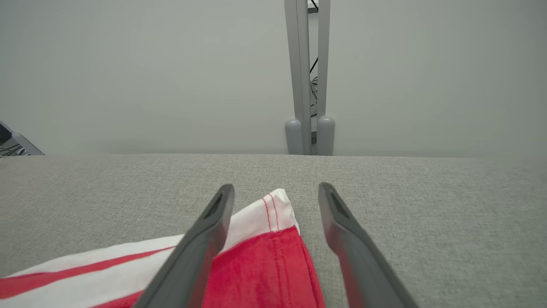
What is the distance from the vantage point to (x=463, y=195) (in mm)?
158

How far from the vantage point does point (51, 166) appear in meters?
0.288

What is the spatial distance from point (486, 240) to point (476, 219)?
0.017 meters

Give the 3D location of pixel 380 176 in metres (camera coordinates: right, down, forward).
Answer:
(0.096, 0.004, 0.186)

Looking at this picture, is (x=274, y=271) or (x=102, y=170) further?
(x=102, y=170)

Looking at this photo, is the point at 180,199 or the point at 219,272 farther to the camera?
the point at 180,199

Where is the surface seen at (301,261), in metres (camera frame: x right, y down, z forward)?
(0.018, 0.056, 0.130)

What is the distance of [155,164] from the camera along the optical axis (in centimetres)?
24.7

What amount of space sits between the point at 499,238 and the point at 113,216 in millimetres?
301

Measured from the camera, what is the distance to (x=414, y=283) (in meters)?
0.118

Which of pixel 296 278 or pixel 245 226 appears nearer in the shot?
pixel 296 278

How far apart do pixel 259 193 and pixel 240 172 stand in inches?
1.54

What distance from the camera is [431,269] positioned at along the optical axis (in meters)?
0.122

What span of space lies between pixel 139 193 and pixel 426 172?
0.272 m

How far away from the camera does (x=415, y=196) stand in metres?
0.164

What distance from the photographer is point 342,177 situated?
19.1 cm

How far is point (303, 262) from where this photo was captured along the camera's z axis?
5.12 inches

